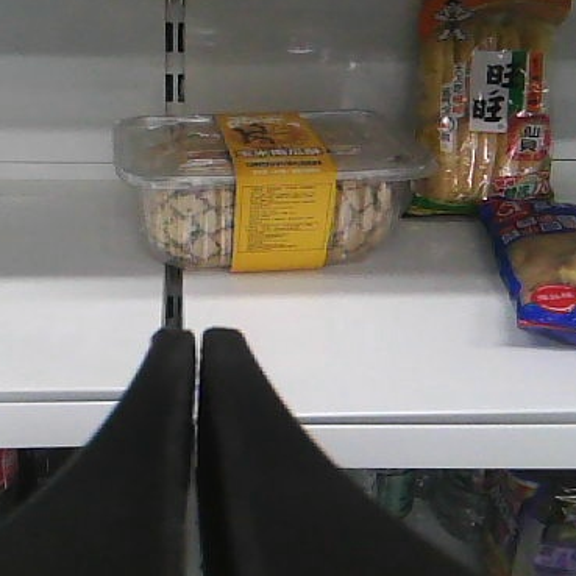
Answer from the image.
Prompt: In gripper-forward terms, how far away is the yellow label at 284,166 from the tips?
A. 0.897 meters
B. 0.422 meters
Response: B.

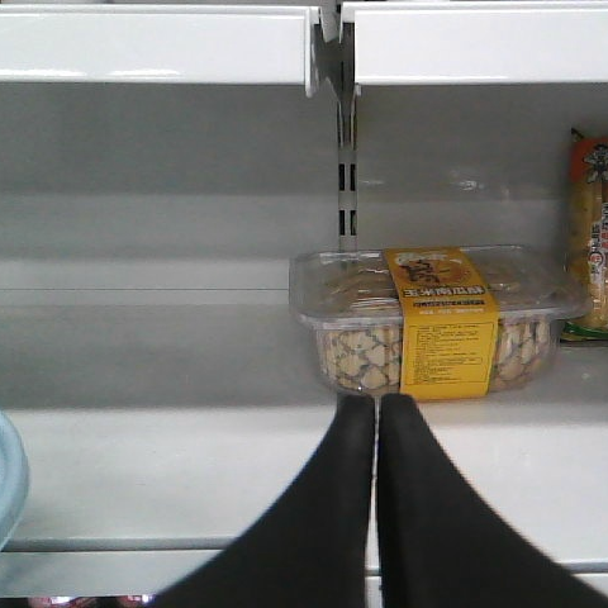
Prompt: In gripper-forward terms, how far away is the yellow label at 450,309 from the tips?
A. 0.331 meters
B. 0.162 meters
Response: A.

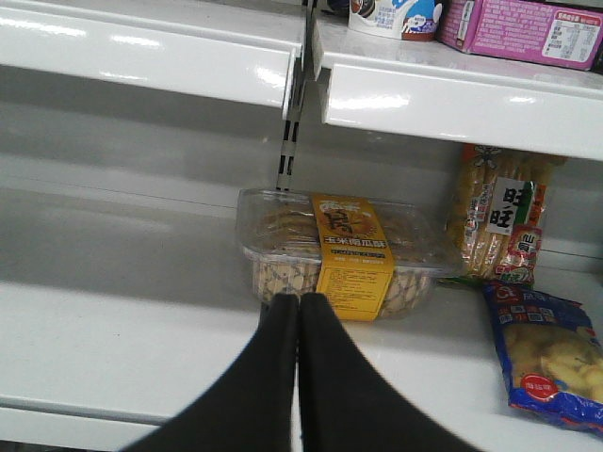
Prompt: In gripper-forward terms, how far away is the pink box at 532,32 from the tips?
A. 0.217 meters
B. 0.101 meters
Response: A.

